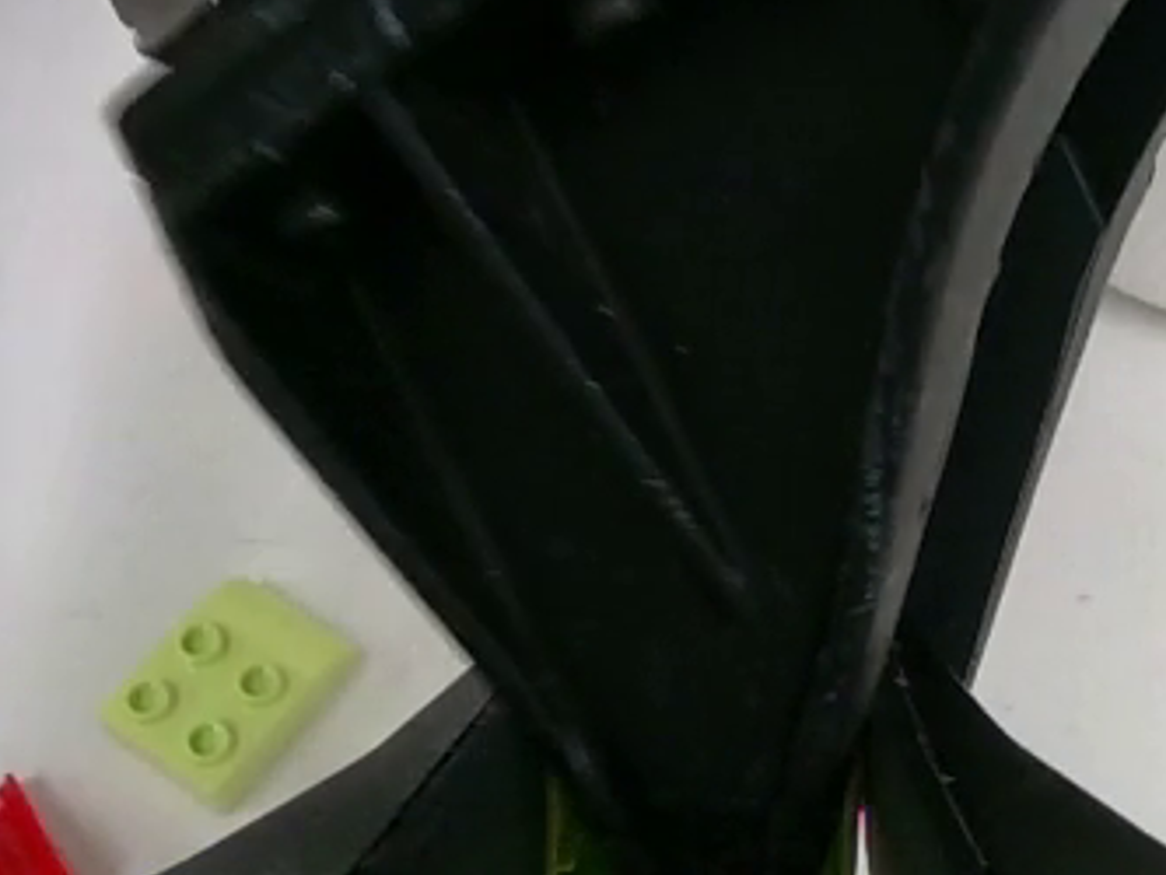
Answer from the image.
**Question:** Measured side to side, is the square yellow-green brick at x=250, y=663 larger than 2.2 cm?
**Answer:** Yep.

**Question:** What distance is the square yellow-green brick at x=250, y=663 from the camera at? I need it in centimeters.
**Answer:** 30.1 cm.

